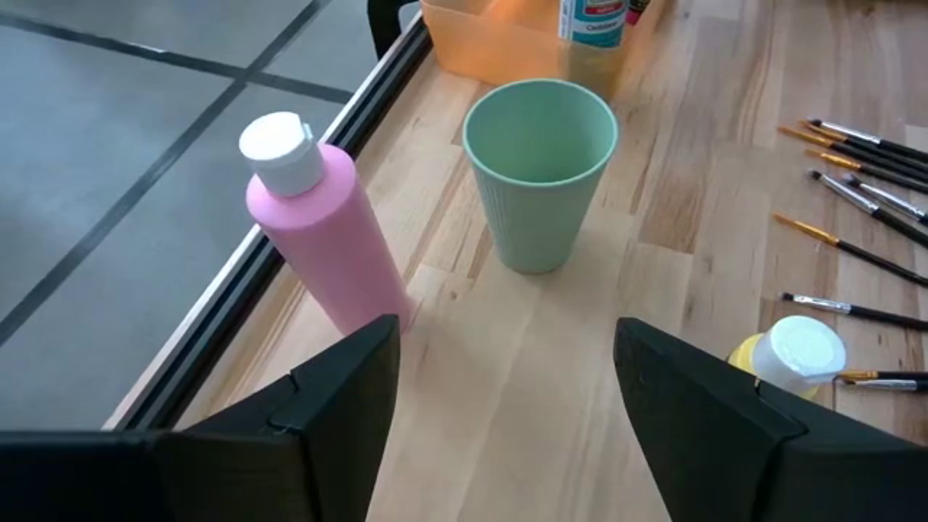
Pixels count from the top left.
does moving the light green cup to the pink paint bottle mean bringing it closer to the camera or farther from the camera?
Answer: closer
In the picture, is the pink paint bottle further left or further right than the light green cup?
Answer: left
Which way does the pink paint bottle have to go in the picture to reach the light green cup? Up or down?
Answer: up
